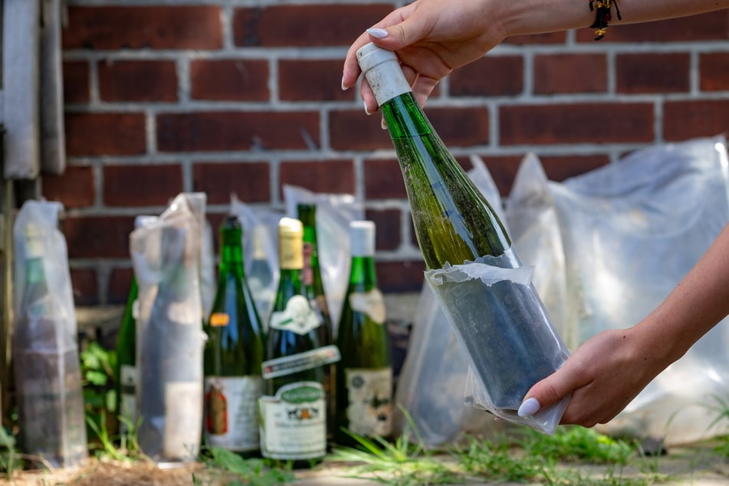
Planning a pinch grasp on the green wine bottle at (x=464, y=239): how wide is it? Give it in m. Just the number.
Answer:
0.08
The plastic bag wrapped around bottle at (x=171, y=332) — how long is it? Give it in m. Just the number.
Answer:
0.33
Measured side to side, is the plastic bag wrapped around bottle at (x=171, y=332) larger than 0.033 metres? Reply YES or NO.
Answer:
YES.
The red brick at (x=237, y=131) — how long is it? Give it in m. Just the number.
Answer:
0.23
